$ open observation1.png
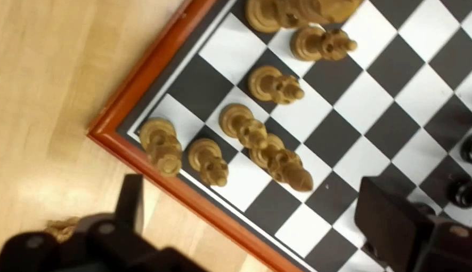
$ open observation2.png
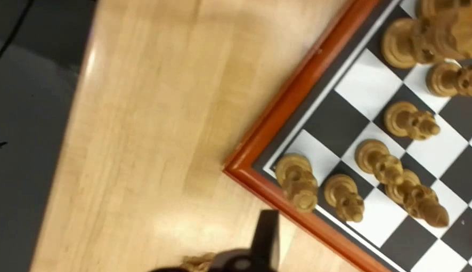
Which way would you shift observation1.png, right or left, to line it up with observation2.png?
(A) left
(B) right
(B)
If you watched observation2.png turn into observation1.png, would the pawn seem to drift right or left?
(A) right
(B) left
(B)
